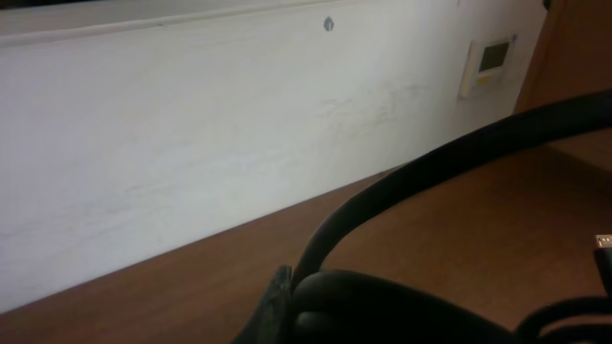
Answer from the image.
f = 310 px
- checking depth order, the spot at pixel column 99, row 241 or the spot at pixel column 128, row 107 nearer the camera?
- The spot at pixel column 128, row 107
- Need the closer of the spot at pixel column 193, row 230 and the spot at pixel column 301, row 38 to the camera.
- The spot at pixel column 301, row 38
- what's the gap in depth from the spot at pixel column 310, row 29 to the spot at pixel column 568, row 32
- Around 20.8 cm
